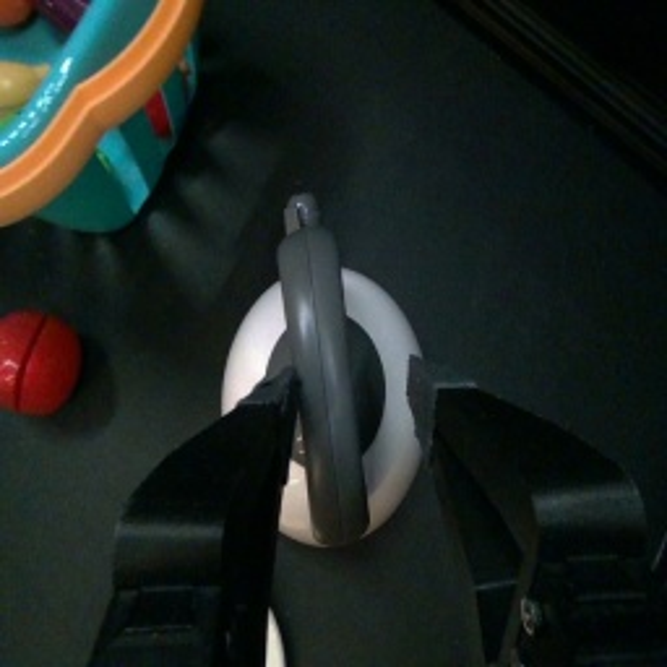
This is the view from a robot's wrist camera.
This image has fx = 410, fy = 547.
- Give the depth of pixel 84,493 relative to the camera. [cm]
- About 24.3 cm.
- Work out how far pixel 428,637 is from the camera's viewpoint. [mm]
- About 233 mm from the camera.
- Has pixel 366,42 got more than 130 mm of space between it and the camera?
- yep
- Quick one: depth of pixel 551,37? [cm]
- Close to 29.1 cm.
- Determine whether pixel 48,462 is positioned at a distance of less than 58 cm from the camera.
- yep
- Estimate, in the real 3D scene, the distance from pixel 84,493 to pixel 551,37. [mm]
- They're about 386 mm apart.
